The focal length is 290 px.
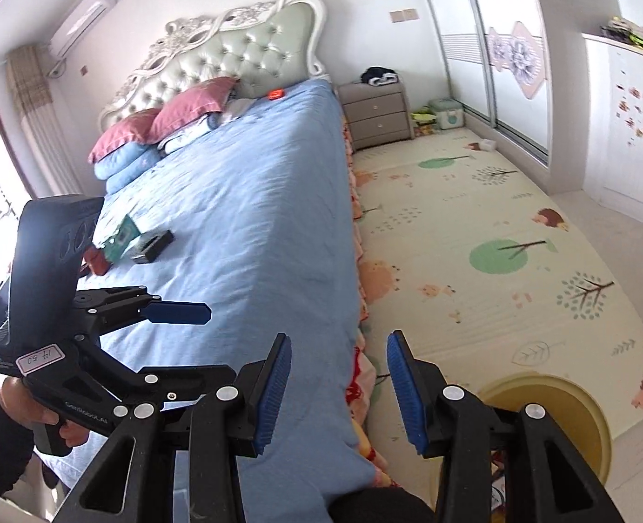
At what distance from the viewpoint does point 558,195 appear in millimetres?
914

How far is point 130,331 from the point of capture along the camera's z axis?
0.930 ft

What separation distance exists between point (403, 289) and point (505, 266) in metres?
0.35

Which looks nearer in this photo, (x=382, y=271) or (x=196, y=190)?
(x=196, y=190)

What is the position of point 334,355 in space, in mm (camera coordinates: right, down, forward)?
(18, 130, 381)

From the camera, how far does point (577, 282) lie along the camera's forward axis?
0.62 m

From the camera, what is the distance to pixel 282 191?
1.473 ft

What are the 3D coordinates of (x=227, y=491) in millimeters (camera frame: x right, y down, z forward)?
(-21, 49, 44)

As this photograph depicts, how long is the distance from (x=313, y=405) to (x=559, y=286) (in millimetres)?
823

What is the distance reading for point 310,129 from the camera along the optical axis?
29.36 inches

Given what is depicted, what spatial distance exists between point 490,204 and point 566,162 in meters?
0.44

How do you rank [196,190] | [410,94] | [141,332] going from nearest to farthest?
[141,332] < [196,190] < [410,94]

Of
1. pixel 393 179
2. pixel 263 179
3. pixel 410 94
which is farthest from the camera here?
pixel 410 94

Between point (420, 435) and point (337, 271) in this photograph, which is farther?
point (337, 271)

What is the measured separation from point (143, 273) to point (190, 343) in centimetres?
22.7

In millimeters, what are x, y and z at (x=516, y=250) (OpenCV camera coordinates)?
(655, -42, 804)

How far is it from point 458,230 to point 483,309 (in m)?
0.36

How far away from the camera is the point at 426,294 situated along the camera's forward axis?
818 mm

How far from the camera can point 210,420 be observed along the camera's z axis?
66 millimetres

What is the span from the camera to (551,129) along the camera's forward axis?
30.42 inches

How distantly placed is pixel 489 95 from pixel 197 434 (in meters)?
1.81

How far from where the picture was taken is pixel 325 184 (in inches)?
25.21

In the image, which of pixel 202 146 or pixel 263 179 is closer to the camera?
pixel 263 179
